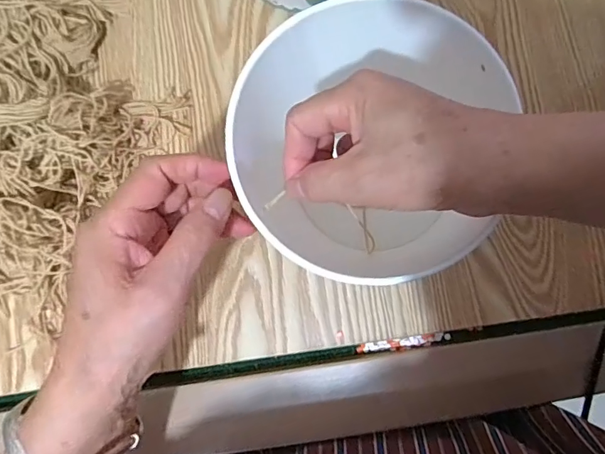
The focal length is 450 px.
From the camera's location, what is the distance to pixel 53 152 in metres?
0.365

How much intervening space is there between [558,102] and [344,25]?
21.7 centimetres

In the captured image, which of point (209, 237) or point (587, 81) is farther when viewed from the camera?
point (587, 81)

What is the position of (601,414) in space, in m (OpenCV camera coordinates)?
(0.718, 0.443, 1.043)

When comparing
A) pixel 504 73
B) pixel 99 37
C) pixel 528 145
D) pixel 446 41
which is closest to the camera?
pixel 528 145

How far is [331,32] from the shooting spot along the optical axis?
26.9 centimetres

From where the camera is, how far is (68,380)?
0.247 m

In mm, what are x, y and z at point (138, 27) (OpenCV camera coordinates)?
(-144, -181, 413)

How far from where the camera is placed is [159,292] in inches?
9.24

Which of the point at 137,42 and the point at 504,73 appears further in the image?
the point at 137,42

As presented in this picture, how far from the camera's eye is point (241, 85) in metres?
0.254

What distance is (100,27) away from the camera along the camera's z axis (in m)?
0.407

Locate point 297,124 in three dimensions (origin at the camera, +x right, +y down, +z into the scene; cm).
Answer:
(-0.1, -5.6, 23.9)

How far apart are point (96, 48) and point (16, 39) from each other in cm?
5.6

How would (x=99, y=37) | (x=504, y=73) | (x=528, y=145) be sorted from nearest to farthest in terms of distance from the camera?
(x=528, y=145) < (x=504, y=73) < (x=99, y=37)

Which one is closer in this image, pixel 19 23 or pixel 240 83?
pixel 240 83

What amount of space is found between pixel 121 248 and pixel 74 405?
7.7 cm

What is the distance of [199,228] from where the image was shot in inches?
9.72

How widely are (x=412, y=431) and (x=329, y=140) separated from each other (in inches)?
10.36

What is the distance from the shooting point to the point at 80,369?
0.799 ft

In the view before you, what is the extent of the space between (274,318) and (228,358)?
0.155 feet

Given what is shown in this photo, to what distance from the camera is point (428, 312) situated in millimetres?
365

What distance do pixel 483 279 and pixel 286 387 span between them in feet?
0.601
